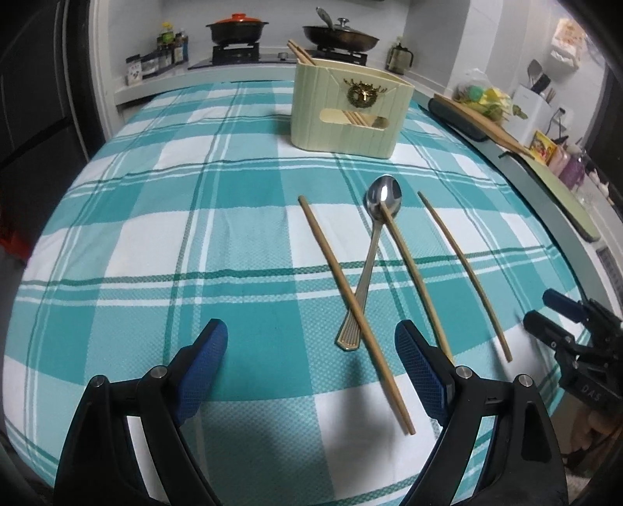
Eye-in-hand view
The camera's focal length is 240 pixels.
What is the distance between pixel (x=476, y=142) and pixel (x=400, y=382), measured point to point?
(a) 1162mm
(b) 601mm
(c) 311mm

b

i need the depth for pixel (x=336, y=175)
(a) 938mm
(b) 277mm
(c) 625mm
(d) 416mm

b

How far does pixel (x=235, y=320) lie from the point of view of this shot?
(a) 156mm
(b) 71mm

a

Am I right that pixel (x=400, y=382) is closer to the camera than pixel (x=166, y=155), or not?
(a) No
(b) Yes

b

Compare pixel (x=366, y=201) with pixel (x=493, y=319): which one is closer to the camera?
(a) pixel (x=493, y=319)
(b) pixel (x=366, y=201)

a

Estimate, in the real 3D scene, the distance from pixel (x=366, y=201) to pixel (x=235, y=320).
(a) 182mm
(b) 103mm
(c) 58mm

a

